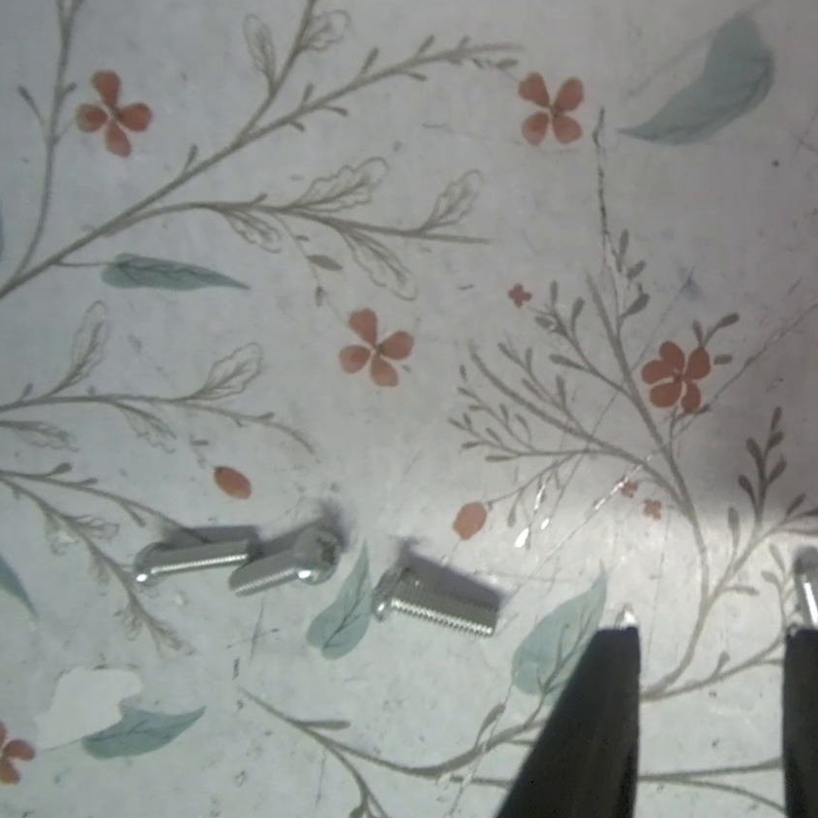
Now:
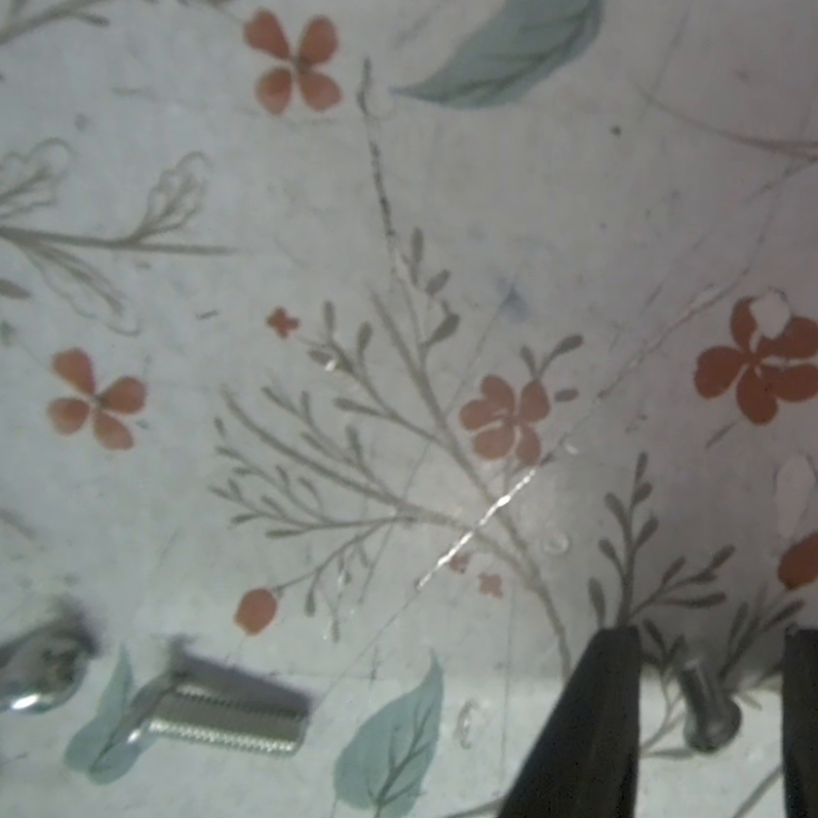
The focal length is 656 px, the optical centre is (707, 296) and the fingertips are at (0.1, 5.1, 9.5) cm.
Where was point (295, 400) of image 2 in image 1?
[521, 354]
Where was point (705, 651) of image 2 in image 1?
[817, 573]
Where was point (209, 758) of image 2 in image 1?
[417, 641]
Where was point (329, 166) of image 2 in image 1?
[566, 182]
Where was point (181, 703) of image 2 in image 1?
[409, 590]
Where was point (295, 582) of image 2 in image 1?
[503, 498]
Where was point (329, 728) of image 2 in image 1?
[514, 622]
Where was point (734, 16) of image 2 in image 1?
out of view
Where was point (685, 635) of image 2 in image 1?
[802, 559]
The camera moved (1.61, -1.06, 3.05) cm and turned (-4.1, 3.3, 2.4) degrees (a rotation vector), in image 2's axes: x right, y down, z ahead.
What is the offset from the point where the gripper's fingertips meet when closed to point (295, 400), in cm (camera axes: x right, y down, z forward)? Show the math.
Match in image 1: (521, 354)
Lens distortion: small
With the camera's turn undone = (521, 354) rotated by (4.1, -3.3, -2.4) degrees = (482, 316)
Disparity in x = 482 - 295 = 187 px
Pixels from centre = 482 - 707 = -225 px
Depth = (focal length × move right - pixels from centre × move ahead) / disparity = (656 × 1.61 - (-225) × 3.05) / 187 = (1056.16 - (-686.25)) / 187 = 1742.41 / 187 = 9.3 cm
Right of the camera = (x - centre x) × depth / focal length = (295 - 707) × 9.3 / 656 = -5.8 cm
Down from the camera = (y - centre y) × depth / focal length = (400 - 296) × 9.3 / 656 = 1.5 cm
Offset = (right, down, depth) - fingertips = (-5.8, 1.5, 9.3) - (0.1, 5.1, 9.5) = (-5.9, -3.6, -0.2) cm
Between the fingers? no
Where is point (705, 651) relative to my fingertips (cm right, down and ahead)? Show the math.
Match in image 1: (817, 573)
Lens distortion: small
With the camera's turn undone = (817, 573) rotated by (4.1, -3.3, -2.4) degrees = (786, 513)
Disparity in y = 513 - 651 = -138 px
Pixels from centre = 513 - 296 = 217 px
Depth = (focal length × move down - pixels from centre × move ahead) / disparity = (656 × (-1.06) - 217 × 3.05) / (-138) = (-695.36 - 661.85) / (-138) = -1357.21 / (-138) = 9.8 cm
Right of the camera ≈ 0.0 cm
Down from the camera ≈ 5.0 cm
Offset = (right, down, depth) - fingertips = (0.0, 5.0, 9.8) - (0.1, 5.1, 9.5) = (-0.1, -0.1, 0.3) cm
Between the fingers? yes
